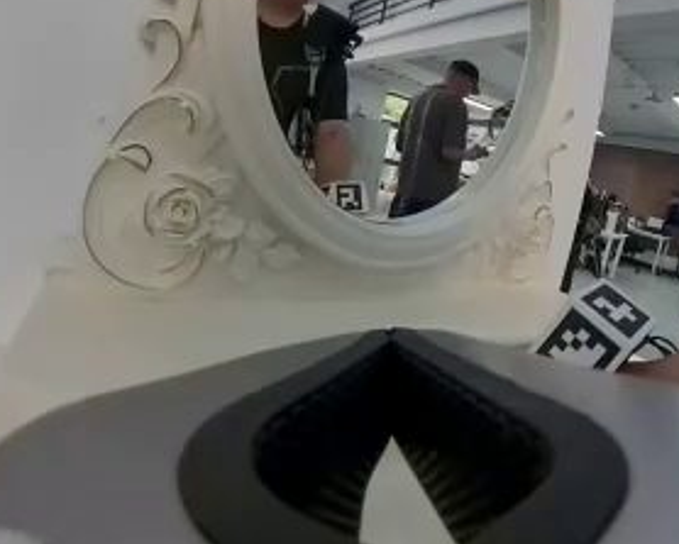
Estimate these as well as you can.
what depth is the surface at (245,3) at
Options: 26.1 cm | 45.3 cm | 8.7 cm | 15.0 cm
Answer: 26.1 cm
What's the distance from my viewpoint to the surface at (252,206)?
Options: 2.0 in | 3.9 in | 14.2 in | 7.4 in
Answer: 14.2 in
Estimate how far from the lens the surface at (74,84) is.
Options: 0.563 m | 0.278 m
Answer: 0.278 m
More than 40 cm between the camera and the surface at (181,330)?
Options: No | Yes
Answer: No
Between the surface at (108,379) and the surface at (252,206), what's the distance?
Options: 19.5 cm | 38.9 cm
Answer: 19.5 cm
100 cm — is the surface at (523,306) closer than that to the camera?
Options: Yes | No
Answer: Yes
